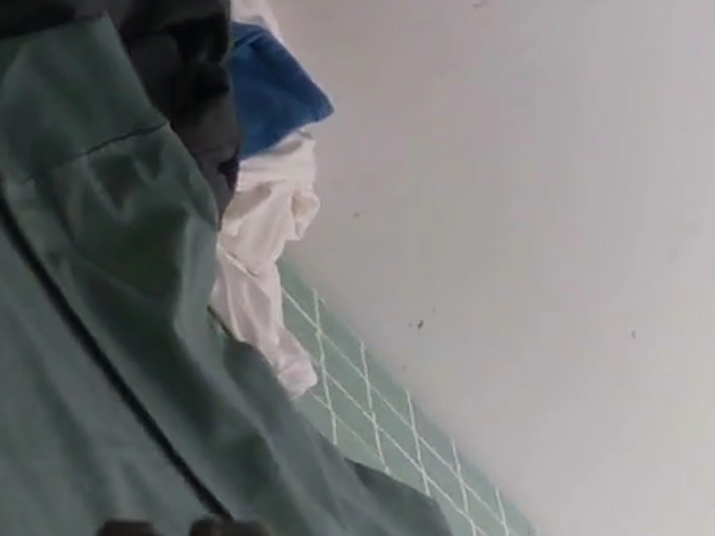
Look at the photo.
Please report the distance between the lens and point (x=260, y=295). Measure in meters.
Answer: 0.734
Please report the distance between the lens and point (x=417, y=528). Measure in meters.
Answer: 0.766
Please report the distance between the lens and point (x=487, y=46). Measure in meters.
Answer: 0.815
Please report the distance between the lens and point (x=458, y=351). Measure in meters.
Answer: 0.929
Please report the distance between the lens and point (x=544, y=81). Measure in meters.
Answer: 0.828
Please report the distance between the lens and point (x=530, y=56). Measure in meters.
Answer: 0.819
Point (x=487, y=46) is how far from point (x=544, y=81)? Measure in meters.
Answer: 0.040
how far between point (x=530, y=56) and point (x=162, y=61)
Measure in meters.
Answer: 0.316
